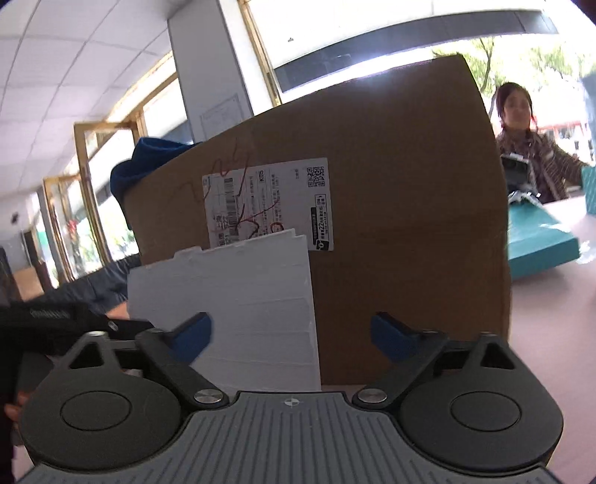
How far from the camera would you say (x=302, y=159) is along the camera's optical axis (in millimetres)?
237

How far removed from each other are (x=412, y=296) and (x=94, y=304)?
1.87 metres

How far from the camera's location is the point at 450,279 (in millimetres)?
212

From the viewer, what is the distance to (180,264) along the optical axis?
0.756ft

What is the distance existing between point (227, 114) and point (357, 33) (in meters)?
2.47

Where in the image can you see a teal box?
(539, 242)

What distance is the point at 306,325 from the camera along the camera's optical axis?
0.17m

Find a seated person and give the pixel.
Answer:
(528, 148)

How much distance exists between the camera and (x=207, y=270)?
21.4 cm

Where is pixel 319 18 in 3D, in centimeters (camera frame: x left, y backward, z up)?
(-32.8, -223.4, 248.7)

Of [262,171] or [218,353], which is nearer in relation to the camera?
[218,353]

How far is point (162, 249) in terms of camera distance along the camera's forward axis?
341mm

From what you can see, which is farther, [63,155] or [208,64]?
[63,155]

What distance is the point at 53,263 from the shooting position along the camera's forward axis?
305.8cm

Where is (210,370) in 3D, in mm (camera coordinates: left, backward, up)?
(59, -188, -91)

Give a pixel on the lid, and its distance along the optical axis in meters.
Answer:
[231,305], 0.199 meters

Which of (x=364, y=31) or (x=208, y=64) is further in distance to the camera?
(x=364, y=31)

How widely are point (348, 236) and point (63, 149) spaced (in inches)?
163.46

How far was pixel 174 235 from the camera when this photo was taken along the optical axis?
0.32m

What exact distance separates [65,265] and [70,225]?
1.956 ft

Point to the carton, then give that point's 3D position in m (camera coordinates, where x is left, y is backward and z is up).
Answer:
(372, 231), at (-0.070, -0.228, 0.014)
